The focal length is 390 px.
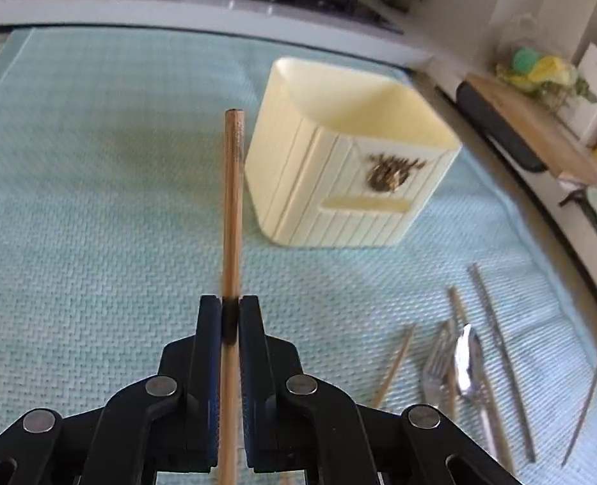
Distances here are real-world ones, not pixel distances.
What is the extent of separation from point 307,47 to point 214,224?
51.8 centimetres

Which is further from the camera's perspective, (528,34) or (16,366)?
(528,34)

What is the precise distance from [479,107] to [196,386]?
781 mm

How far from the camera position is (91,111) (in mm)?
399

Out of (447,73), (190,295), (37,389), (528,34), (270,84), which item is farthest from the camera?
(528,34)

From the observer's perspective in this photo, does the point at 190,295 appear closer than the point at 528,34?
Yes

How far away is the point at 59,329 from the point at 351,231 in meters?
0.258

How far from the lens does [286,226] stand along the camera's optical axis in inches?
13.39

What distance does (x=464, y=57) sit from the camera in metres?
0.936

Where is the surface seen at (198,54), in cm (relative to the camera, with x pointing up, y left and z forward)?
(29.8, 15.1, 56.9)

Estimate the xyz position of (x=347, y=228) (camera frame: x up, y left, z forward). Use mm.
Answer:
(13, -45, 359)

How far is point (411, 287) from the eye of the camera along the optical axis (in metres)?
0.375

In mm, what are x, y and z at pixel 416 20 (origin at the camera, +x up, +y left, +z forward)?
(699, -414, 1110)

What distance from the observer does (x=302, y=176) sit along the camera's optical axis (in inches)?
11.85

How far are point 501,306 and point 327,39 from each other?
579mm

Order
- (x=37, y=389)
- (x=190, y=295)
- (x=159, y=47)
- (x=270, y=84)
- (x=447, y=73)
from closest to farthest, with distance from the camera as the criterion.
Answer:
(x=37, y=389) < (x=190, y=295) < (x=270, y=84) < (x=159, y=47) < (x=447, y=73)

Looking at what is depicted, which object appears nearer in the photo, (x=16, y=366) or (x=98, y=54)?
(x=16, y=366)

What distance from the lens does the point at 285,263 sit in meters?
0.348

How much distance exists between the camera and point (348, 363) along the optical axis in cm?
30.0

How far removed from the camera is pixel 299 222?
0.337m

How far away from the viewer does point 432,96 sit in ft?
2.560

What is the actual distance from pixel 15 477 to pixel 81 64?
56.9 centimetres

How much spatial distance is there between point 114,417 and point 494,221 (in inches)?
21.80
